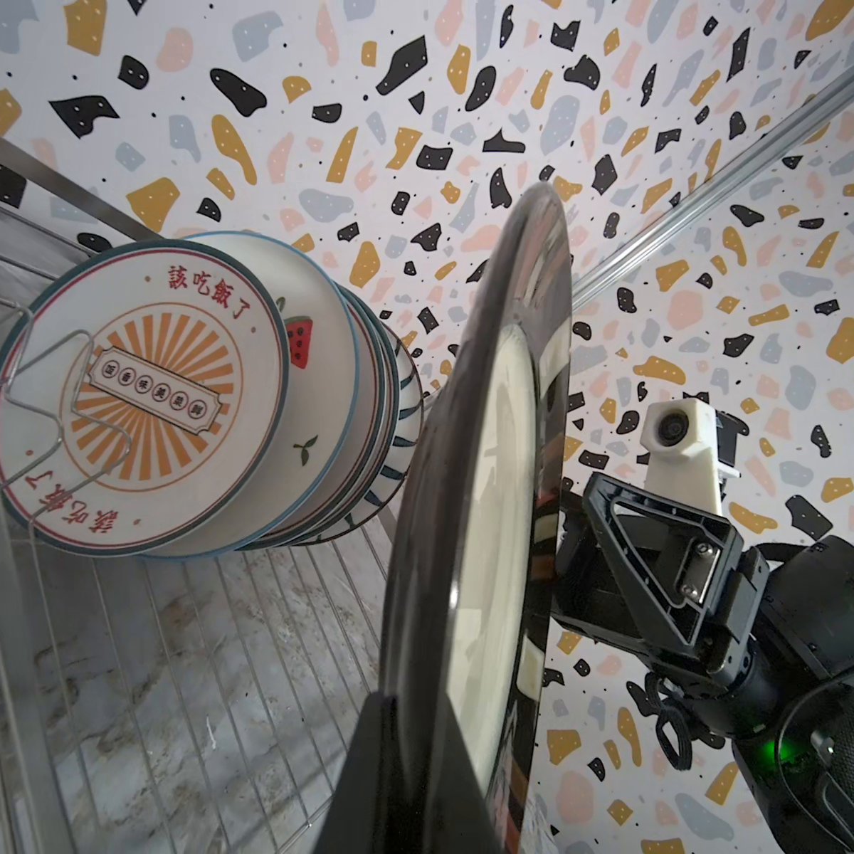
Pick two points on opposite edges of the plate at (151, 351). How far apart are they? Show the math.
True span: about 18.0 cm
Edge pixels: (120, 248), (158, 545)
Apparent span = sqrt((158 - 120)^2 + (545 - 248)^2) = 299 px
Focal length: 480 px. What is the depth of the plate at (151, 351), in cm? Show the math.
Distance from the camera = focal length * true span / apparent span = 480 * 18.0 / 299 = 28.9 cm
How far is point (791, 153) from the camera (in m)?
0.75
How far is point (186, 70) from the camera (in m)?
0.41
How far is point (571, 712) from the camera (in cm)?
71.4
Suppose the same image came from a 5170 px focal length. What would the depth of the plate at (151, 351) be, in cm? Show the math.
Distance from the camera = focal length * true span / apparent span = 5170 * 18.0 / 299 = 311.2 cm
